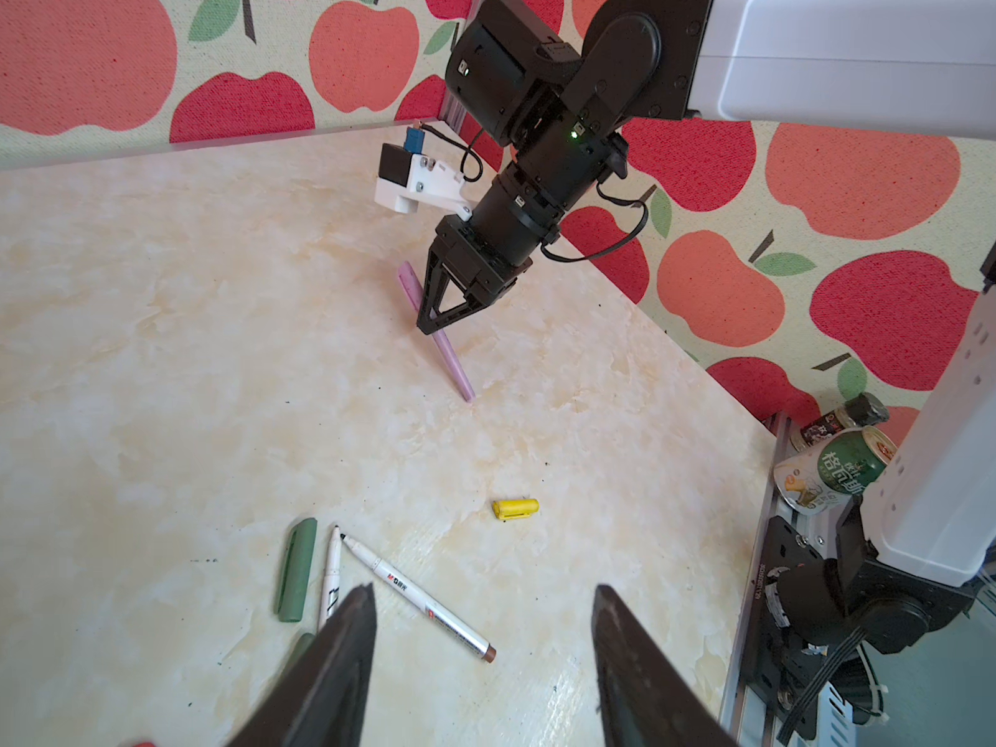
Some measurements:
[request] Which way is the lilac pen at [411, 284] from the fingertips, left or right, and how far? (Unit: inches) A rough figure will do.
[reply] About 3 inches left.
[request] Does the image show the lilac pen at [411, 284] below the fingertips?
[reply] No.
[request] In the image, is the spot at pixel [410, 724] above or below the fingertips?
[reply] The spot at pixel [410, 724] appears below the fingertips in the image.
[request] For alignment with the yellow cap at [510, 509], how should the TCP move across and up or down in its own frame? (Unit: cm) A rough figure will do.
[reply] It's 3 centimeters right and 17 centimeters down.
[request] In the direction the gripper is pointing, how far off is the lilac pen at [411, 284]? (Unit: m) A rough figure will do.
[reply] 0.37 meters more.
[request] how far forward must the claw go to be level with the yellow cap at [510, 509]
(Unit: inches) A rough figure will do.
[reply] About 8 inches.
